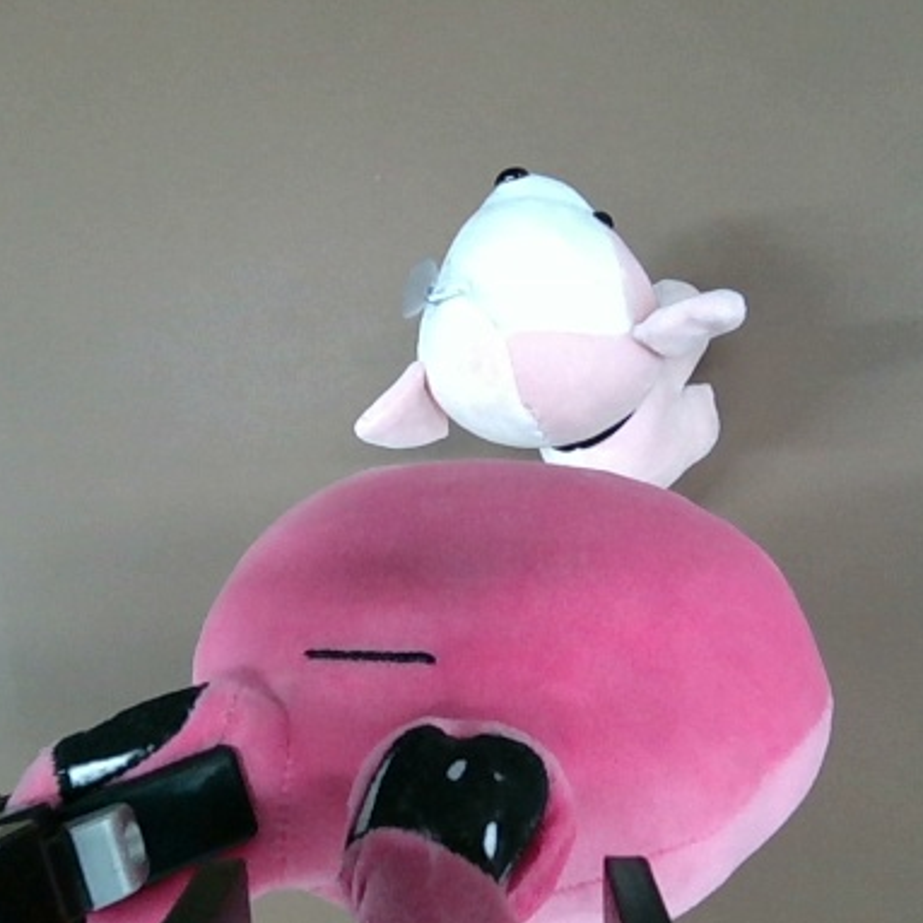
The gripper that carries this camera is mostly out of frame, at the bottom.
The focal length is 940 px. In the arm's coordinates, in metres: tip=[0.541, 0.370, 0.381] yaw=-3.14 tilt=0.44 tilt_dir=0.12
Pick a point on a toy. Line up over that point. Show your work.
Toy: pixel (550, 627)
Spot straight below the gripper: (424, 897)
Gap right in the image ~ 0.000 m
Gap up in the image ~ 0.035 m
Image right, in the arm's axes = (cos(yaw), sin(yaw)) = (cos(-3.14), sin(-3.14)) = (-1.000, -0.002)
Image up, in the arm's axes = (-sin(yaw), cos(yaw)) = (0.002, -1.000)
Move = gap right * image right + gap up * image up = 0.000 * (-1.000, -0.002) + 0.035 * (0.002, -1.000) = (0.000, -0.035) m
Goal = tip + move = (0.541, 0.370) + (0.000, -0.035) = (0.541, 0.335) m
Length of the move = sqrt(0.000**2 + (-0.035)**2) = 0.035 m
Lined up to begin with (within 0.02 m)? 0.035 >= 0.02, so no
